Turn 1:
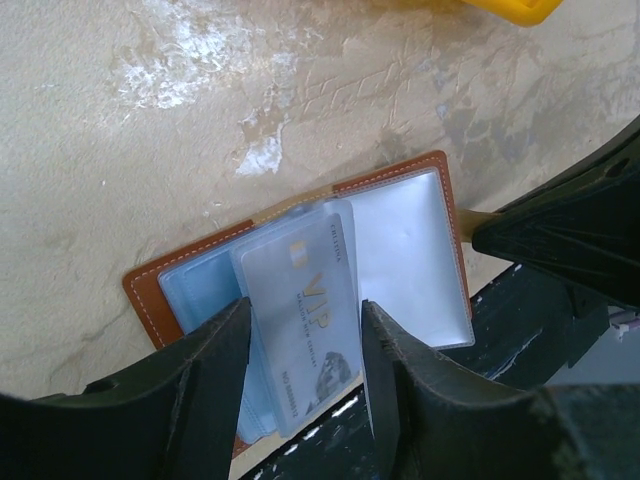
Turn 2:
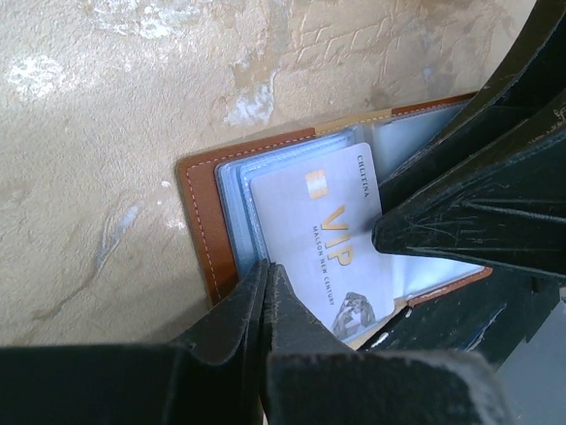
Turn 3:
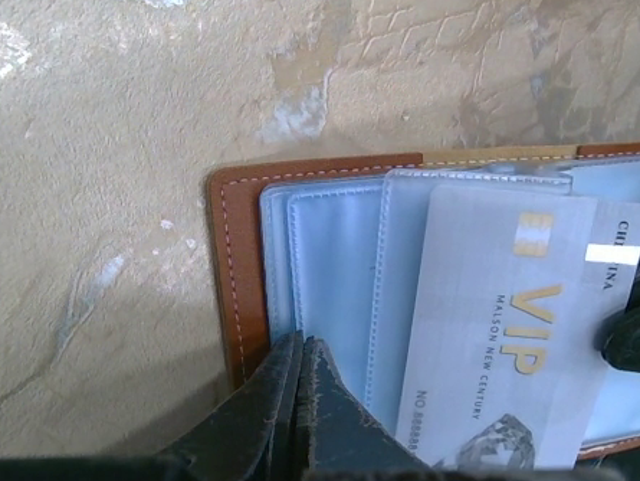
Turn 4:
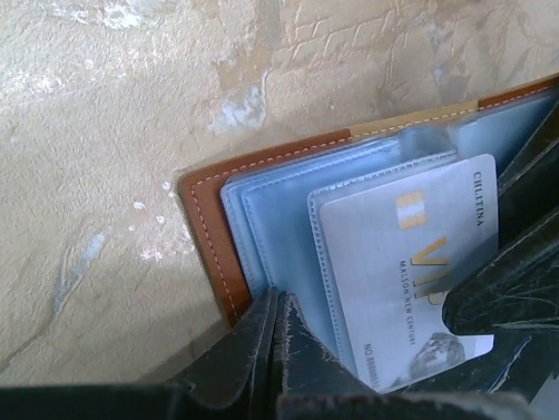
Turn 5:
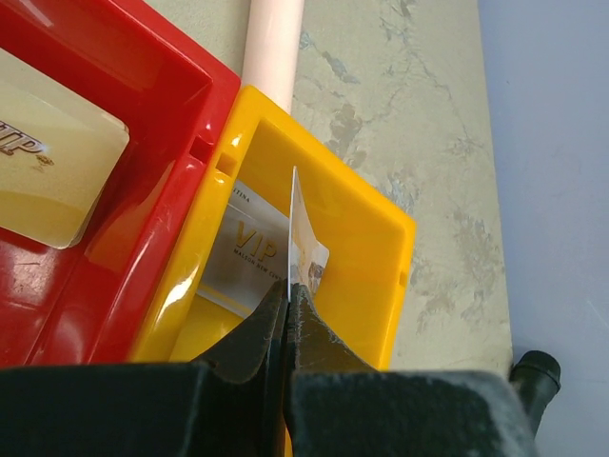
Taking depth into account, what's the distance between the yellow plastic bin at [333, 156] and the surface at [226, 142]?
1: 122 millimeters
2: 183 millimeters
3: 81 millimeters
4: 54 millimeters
4
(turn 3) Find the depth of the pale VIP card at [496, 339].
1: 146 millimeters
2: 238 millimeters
1
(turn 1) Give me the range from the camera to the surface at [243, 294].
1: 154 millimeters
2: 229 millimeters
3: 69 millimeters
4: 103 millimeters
1
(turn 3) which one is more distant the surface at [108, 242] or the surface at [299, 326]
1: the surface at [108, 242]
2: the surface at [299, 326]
2
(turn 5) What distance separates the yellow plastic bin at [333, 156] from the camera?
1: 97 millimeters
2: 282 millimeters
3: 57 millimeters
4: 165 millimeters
4
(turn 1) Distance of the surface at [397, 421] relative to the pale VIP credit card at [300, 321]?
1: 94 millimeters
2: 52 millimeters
1
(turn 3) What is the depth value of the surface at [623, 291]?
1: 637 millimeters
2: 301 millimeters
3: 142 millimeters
3
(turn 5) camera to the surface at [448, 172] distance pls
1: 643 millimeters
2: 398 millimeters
2
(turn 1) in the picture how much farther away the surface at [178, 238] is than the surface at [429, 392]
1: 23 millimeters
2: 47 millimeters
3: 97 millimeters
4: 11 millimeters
3
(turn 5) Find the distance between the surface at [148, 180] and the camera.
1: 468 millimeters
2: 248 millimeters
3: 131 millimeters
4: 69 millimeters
3
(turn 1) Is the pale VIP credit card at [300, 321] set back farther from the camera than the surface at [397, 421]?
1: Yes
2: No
1
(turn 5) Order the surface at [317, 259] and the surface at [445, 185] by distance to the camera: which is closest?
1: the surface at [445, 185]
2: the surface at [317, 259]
2
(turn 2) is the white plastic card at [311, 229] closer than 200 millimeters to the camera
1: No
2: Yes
2
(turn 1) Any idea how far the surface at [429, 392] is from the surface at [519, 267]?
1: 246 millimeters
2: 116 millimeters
1
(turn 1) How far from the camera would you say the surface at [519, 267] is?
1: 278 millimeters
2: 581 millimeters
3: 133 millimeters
1
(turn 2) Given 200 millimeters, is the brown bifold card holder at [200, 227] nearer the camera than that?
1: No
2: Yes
2
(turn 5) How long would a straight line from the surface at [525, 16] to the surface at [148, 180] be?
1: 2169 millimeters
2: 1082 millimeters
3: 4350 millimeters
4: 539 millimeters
4
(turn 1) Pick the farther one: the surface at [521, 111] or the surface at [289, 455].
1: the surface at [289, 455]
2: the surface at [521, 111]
2
